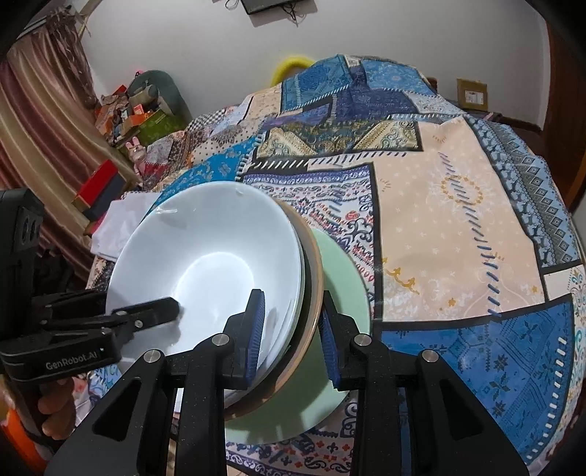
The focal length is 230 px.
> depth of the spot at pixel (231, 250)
That's 16.6 centimeters.
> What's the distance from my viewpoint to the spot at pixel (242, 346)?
It's 7.5 centimeters away.
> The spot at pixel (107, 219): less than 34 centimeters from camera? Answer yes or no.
No
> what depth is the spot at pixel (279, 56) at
The depth is 110.4 centimeters.
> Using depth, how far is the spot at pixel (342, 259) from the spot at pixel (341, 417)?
That's roughly 11.3 centimeters.
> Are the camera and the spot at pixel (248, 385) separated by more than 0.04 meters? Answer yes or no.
Yes
